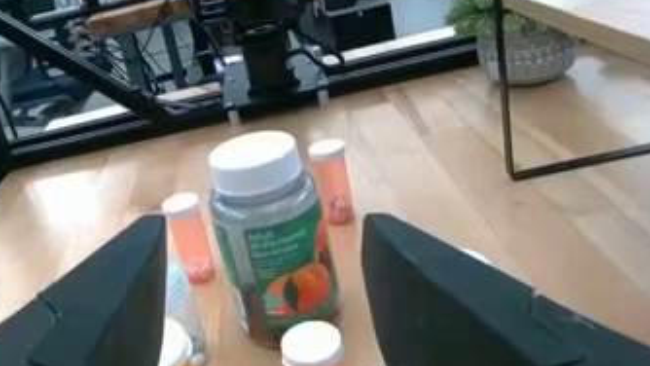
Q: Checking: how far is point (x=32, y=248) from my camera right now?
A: Around 53.6 centimeters.
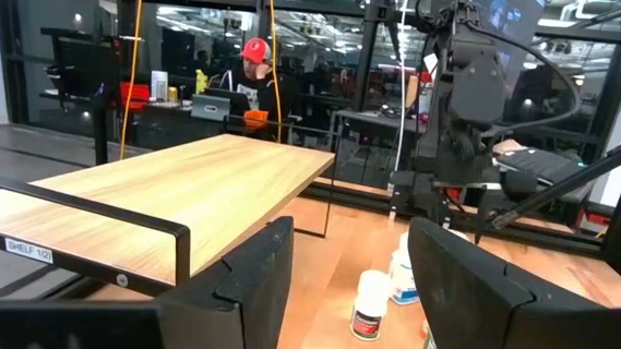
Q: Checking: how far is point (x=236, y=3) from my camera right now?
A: Around 300.3 centimeters.
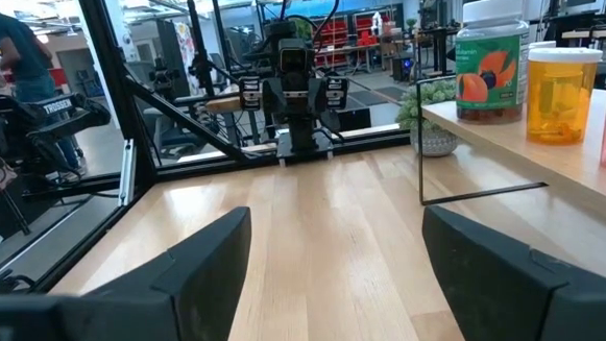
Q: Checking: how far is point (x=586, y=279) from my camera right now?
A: Around 6.0 centimeters.
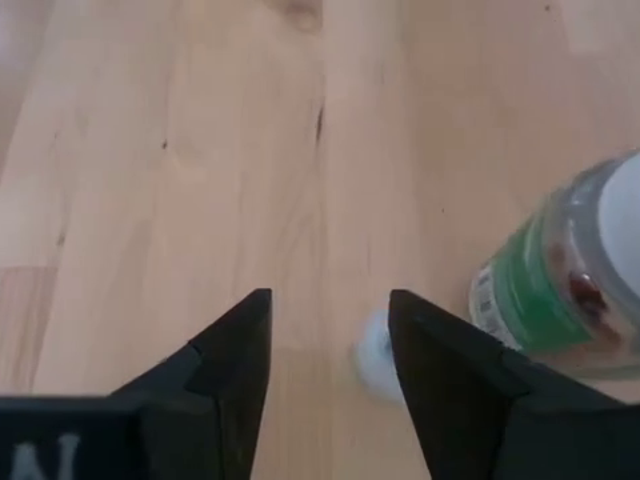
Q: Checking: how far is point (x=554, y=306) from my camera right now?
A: Around 13.2 centimeters.
